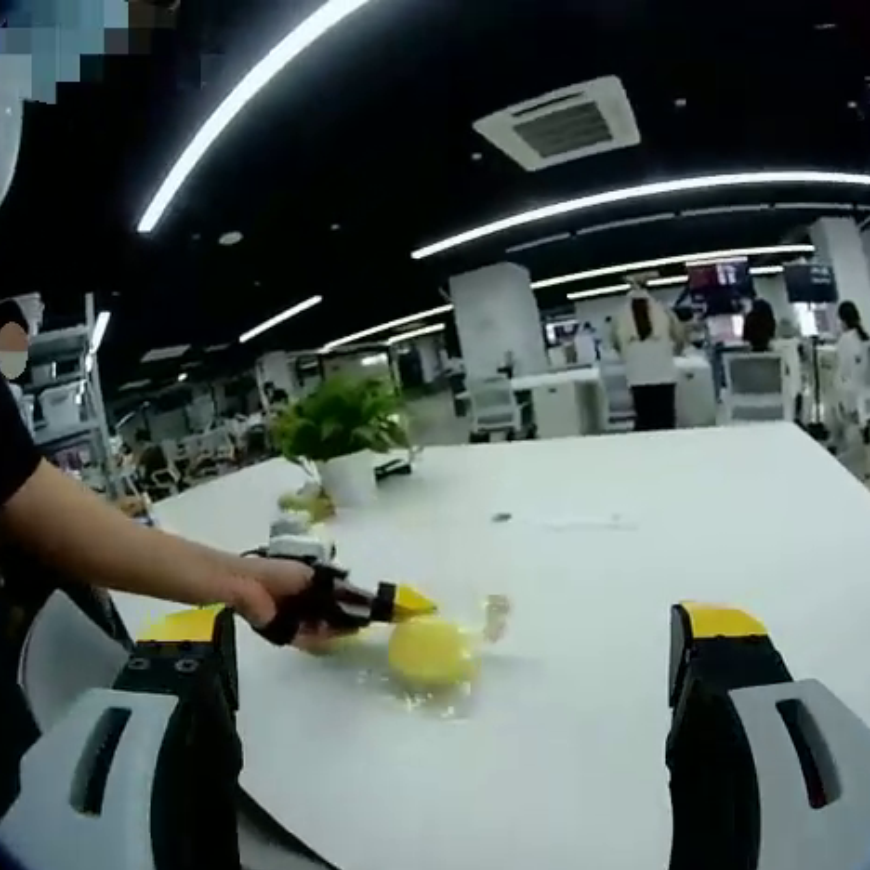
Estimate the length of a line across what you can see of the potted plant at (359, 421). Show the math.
Physical size ≈ 27.0 cm
Opposite edges: (316, 466), (391, 388)
Apparent size = √((391 - 316)² + (466 - 388)²) = 108 px
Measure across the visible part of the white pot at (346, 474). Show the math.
Physical size ≈ 12.6 cm
Opposite edges: (323, 488), (372, 475)
Apparent size = √((372 - 323)² + (488 - 475)²) = 51 px
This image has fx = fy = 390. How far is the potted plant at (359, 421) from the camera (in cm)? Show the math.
Depth = focal length × physical size / apparent size = 390 × 27.0 / 108 = 97.5 cm
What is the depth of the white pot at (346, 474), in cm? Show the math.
Depth = focal length × physical size / apparent size = 390 × 12.6 / 51 = 96.4 cm
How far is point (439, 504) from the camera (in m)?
0.84
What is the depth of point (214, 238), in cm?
290.1
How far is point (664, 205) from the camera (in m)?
3.84
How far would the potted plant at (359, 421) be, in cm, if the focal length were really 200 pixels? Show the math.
Depth = focal length × physical size / apparent size = 200 × 27.0 / 108 = 50.0 cm
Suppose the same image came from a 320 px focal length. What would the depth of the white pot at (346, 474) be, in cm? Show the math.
Depth = focal length × physical size / apparent size = 320 × 12.6 / 51 = 79.1 cm
